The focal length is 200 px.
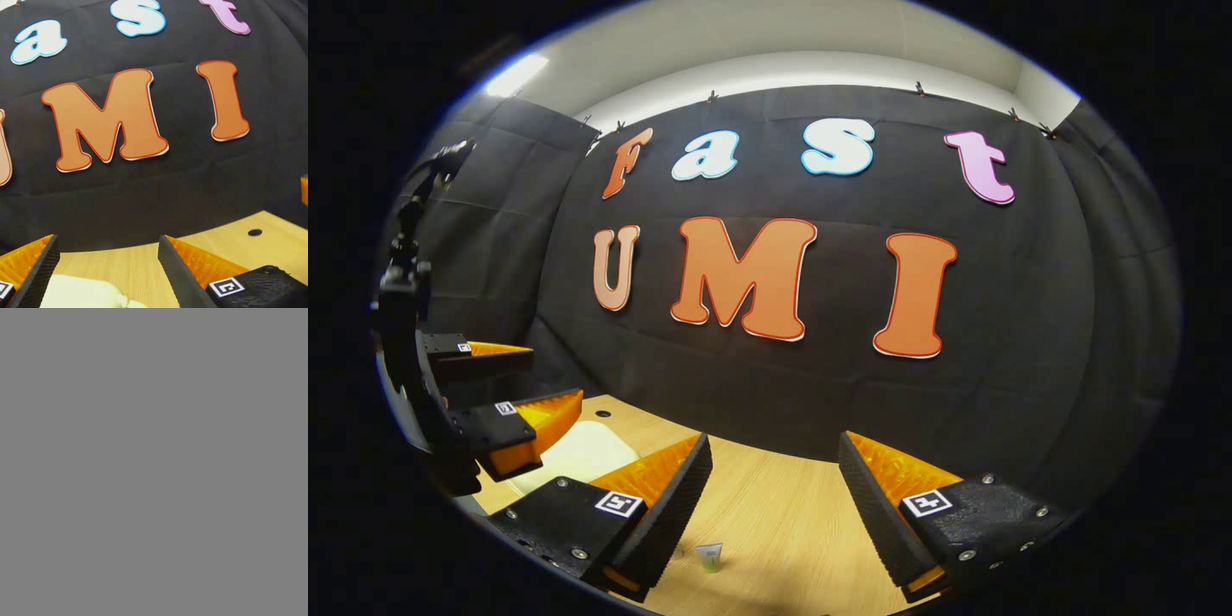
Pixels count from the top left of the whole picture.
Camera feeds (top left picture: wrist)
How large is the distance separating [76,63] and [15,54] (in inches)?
10.44

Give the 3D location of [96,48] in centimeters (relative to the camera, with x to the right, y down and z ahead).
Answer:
(-18.2, -42.2, 58.5)

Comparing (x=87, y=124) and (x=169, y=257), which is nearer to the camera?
(x=169, y=257)

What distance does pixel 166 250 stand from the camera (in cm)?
12.9

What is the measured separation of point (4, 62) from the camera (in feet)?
1.72

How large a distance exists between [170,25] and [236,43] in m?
0.27

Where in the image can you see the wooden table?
(289, 248)

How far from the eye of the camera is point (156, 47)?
60.7 centimetres

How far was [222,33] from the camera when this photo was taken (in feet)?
2.06

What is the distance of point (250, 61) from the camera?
2.088 ft

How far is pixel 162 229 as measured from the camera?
67.6cm

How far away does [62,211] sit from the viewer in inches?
24.55

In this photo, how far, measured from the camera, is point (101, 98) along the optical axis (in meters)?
0.59

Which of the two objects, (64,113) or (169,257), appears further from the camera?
(64,113)

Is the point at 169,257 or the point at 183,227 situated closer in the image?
the point at 169,257

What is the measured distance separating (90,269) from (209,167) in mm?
570

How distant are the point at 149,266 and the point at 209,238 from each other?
0.24 meters

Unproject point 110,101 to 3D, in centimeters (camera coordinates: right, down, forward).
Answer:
(-13.3, -18.6, 59.4)
